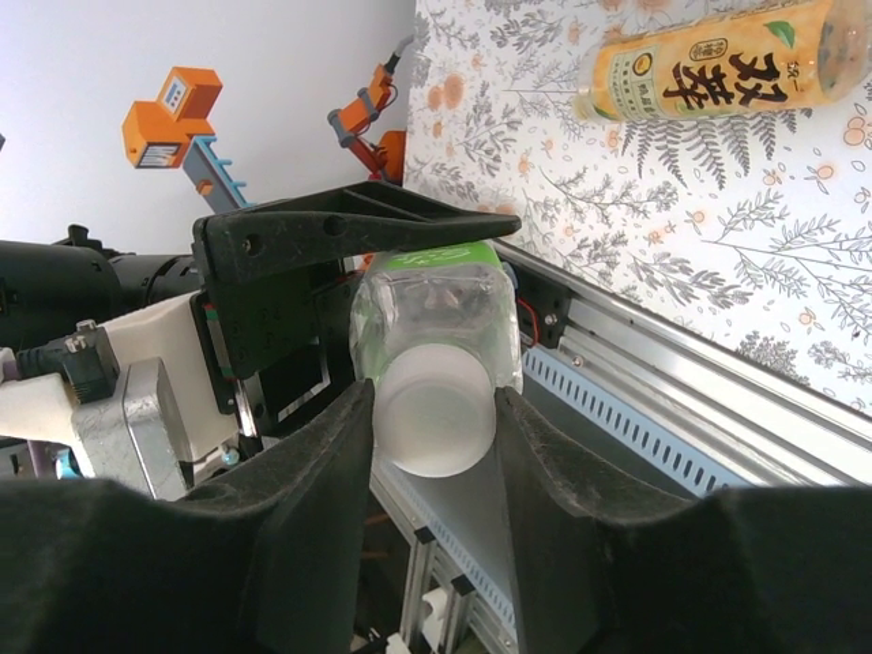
A person stands opposite the camera, facing it. Is 'reach right from the yellow label located at (755, 60)' the right advice for getting the green label located at (470, 252)?
yes

To keep a tool well away from the green label located at (470, 252), on which side of the yellow label located at (755, 60) should it wait, right or left in the image?
right

Would the green label located at (470, 252) need a longer hook than the yellow label located at (755, 60) to pull it in to the camera?
no

If fog creeps into the image from the bottom edge, which of the yellow label located at (755, 60) or the green label located at (470, 252) is swallowed first?
the green label

